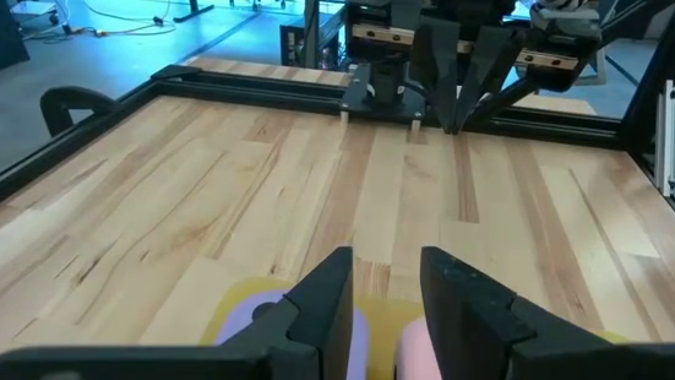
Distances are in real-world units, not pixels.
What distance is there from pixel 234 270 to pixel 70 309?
4.94 inches

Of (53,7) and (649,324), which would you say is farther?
(53,7)

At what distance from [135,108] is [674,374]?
670 mm

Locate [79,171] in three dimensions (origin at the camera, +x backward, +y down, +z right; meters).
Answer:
(-0.469, -0.022, -0.299)

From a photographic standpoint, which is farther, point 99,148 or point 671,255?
point 99,148

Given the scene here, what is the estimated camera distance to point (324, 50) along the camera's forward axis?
212.1 cm

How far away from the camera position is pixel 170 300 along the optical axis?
0.32 metres

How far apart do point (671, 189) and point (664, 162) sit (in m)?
0.04

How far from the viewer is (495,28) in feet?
0.88

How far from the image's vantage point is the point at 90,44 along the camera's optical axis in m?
3.50

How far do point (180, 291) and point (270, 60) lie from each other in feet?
10.42

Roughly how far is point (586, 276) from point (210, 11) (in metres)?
4.91

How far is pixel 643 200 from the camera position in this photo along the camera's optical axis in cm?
45.7

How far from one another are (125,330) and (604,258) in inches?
16.91

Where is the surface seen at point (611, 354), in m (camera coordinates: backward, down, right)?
(-0.037, 0.016, 0.027)

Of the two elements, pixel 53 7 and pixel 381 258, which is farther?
pixel 53 7

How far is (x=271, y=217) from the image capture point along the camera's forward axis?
41.3 cm

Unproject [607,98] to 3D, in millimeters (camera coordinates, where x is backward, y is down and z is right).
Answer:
(-2793, -668, 1971)

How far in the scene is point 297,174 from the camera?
47.8 centimetres

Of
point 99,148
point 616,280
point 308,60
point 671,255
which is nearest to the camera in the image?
point 616,280

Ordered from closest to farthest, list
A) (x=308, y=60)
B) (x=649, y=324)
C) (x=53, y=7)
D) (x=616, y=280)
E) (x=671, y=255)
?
1. (x=649, y=324)
2. (x=616, y=280)
3. (x=671, y=255)
4. (x=308, y=60)
5. (x=53, y=7)

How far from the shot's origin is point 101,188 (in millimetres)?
444

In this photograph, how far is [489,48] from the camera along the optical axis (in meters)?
0.27
